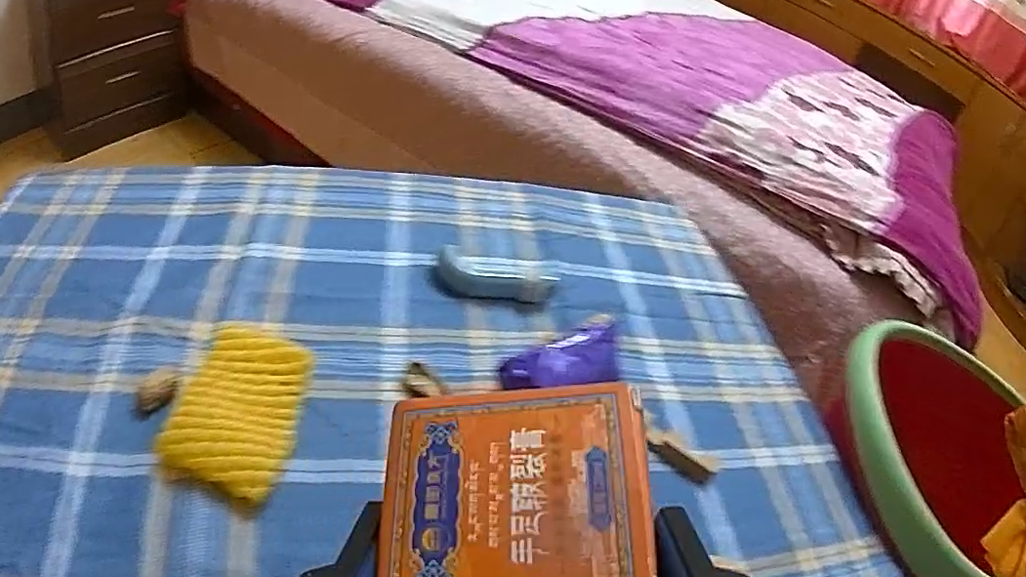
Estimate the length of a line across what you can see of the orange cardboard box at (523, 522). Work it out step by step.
Actual span ≈ 4.8 cm
Edges: (379, 532), (650, 514)
Apparent span = √((650 − 379)² + (532 − 514)²) = 272 px
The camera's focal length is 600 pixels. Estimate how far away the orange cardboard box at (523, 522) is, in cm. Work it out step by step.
Depth = focal length × actual span / apparent span = 600 × 4.8 / 272 = 10.6 cm
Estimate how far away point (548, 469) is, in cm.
10.5
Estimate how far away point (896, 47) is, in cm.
219.6
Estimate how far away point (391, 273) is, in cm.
34.9
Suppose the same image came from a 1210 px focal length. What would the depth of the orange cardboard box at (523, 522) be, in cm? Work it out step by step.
Depth = focal length × actual span / apparent span = 1210 × 4.8 / 272 = 21.4 cm
